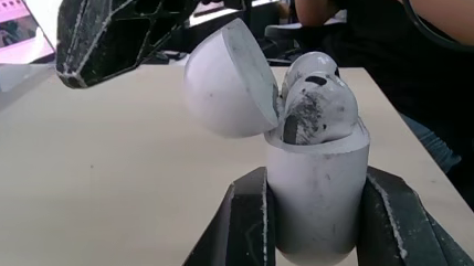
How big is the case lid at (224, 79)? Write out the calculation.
Actual size ~ 1.9 cm
Opposite edges: (203, 41), (255, 135)
Size in the image = sqrt((255 - 203)**2 + (135 - 41)**2) = 107 px
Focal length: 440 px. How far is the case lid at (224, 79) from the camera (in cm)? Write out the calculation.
Distance = focal length * actual size / size in the image = 440 * 1.9 / 107 = 7.8 cm
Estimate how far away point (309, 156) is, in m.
0.07
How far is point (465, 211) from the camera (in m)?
0.27
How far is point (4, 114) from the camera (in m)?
0.41
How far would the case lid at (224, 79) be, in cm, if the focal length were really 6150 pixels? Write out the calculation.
Distance = focal length * actual size / size in the image = 6150 * 1.9 / 107 = 109.2 cm
